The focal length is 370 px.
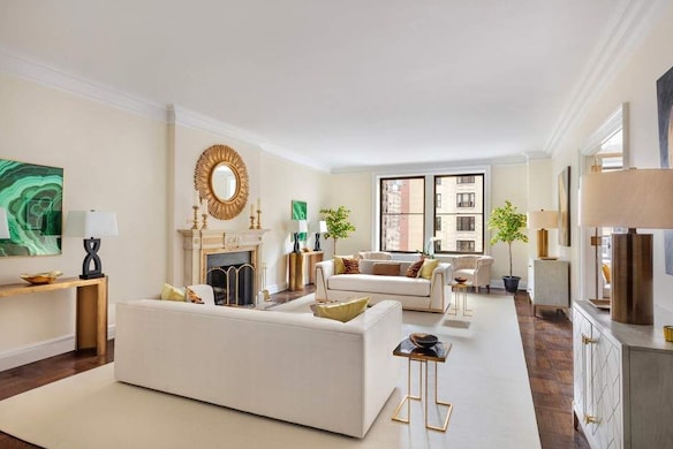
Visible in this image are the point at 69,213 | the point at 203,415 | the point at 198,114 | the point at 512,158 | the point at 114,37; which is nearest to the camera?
the point at 203,415

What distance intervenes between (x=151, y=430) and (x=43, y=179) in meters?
2.62

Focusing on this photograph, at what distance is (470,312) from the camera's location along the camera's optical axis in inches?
206

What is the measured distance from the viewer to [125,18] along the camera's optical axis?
268 cm

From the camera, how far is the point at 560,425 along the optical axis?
227cm

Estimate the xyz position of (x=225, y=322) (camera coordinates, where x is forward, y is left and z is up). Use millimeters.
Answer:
(2470, 731, -652)

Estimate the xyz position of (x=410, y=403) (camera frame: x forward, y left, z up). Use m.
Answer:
(2.60, -0.53, -1.27)

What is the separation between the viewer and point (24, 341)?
11.3ft

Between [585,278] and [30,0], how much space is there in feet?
17.7

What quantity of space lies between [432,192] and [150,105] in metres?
5.76

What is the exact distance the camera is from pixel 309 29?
2747mm

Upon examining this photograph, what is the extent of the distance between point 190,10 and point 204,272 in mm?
3294

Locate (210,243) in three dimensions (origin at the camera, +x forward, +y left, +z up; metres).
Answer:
(5.10, 1.71, -0.26)

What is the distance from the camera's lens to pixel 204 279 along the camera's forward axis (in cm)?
501

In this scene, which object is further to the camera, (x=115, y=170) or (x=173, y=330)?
(x=115, y=170)

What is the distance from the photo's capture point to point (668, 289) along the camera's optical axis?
2004 mm

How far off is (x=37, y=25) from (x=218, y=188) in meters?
2.79

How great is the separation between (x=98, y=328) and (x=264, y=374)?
2.30 metres

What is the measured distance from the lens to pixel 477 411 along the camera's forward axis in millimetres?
2446

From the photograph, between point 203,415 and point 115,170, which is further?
point 115,170

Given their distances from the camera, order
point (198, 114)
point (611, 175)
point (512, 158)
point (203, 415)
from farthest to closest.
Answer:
point (512, 158)
point (198, 114)
point (203, 415)
point (611, 175)

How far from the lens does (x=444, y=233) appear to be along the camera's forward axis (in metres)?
8.14

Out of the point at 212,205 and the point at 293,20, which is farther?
the point at 212,205
